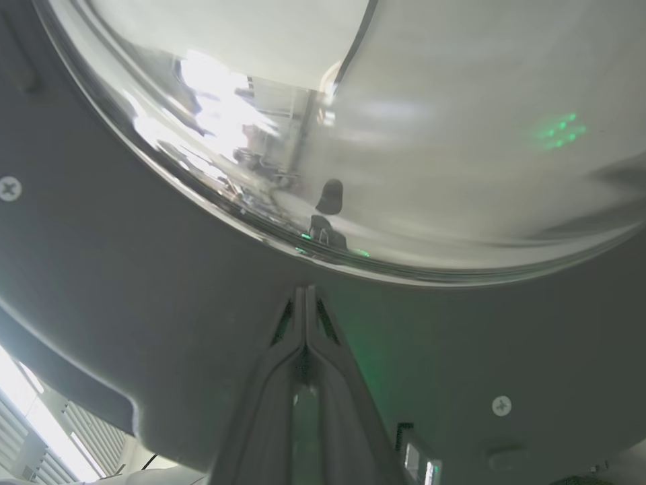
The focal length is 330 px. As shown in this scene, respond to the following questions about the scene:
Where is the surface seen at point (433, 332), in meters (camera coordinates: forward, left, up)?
(0.110, -0.034, -0.028)

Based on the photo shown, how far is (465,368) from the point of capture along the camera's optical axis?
0.355ft

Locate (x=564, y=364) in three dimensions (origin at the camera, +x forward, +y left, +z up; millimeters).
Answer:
(120, -82, -42)

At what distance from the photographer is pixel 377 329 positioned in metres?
0.11

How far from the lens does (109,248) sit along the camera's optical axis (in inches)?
3.69

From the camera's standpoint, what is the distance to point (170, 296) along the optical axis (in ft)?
0.31

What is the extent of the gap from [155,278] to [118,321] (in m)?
0.02

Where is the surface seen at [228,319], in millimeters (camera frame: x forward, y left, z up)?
(100, 29, -23)

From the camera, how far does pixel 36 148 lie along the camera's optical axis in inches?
3.36

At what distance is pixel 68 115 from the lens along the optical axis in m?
0.09

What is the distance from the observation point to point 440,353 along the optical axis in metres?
0.11

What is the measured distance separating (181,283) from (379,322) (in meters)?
0.06

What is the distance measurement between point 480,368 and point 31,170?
0.478 ft

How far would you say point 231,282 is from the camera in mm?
101

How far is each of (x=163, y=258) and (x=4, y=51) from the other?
0.07 metres

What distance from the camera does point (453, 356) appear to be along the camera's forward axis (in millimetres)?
108

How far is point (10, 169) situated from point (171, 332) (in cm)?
6.5

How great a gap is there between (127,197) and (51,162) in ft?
0.07
